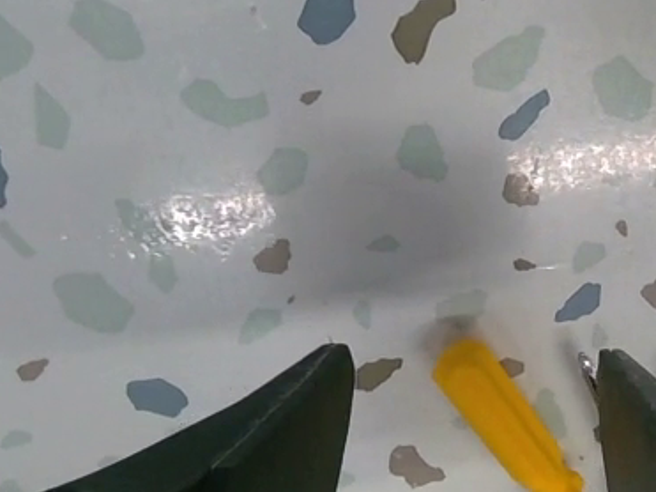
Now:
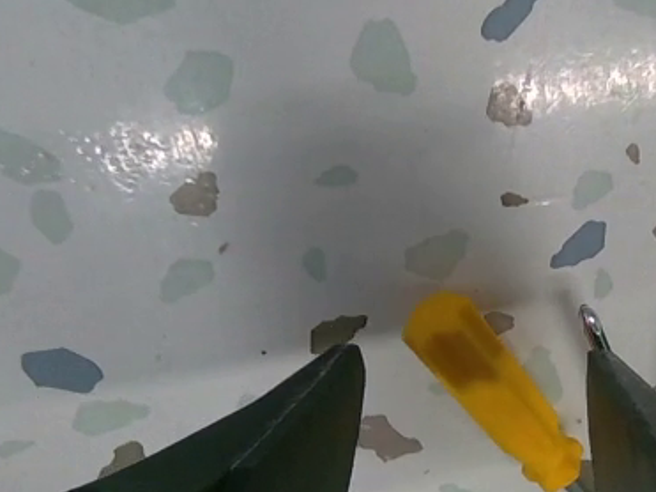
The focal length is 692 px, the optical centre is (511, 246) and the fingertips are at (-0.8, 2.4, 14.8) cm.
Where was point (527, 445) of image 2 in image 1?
[536, 475]
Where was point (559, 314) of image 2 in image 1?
[562, 361]
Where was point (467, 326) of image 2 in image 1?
[485, 369]
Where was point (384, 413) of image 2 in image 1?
[413, 443]
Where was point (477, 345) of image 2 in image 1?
[492, 385]
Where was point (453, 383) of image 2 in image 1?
[473, 417]
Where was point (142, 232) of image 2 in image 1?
[229, 286]
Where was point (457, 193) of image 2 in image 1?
[478, 259]
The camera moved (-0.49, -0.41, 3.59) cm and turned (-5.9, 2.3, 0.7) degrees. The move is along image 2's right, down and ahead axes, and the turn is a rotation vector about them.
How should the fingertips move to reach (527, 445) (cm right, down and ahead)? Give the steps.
Same point in image 1: (536, 475)
Lens distortion: small
Corrected for the turn = (536, 475) rotated by (5.9, -2.3, -0.7) degrees = (510, 398)
Parallax in y = 398 - 445 = -47 px
Pixels from centre = 398 - 246 = 152 px
Depth = (focal length · move down - pixels from centre · move ahead) / parallax = (692 · (-0.41) - 152 · 3.59) / (-47) = (-283.72 - 545.68) / (-47) = -829.4 / (-47) = 17.6 cm
Right of the camera = (x - centre x) · depth / focal length = (527 - 511) · 17.6 / 692 = 0.4 cm
Down from the camera = (y - centre y) · depth / focal length = (445 - 246) · 17.6 / 692 = 5.1 cm
From the fingertips = (right, down, depth) - fingertips = (0.4, 5.1, 17.6) - (-0.8, 2.4, 14.8) = (1.2, 2.7, 2.8) cm
Between the fingers? no
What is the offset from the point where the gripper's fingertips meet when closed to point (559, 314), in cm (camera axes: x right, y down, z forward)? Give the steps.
Same point in image 1: (562, 361)
Lens distortion: small
Corrected for the turn = (562, 361) rotated by (5.9, -2.3, -0.7) degrees = (535, 288)
Parallax in y = 288 - 314 = -26 px
Pixels from centre = 288 - 246 = 42 px
Depth = (focal length · move down - pixels from centre · move ahead) / parallax = (692 · (-0.41) - 42 · 3.59) / (-26) = (-283.72 - 150.78) / (-26) = -434.5 / (-26) = 16.7 cm
Right of the camera = (x - centre x) · depth / focal length = (559 - 511) · 16.7 / 692 = 1.2 cm
Down from the camera = (y - centre y) · depth / focal length = (314 - 246) · 16.7 / 692 = 1.6 cm
From the fingertips = (right, down, depth) - fingertips = (1.2, 1.6, 16.7) - (-0.8, 2.4, 14.8) = (2.0, -0.8, 1.9) cm
Between the fingers? no
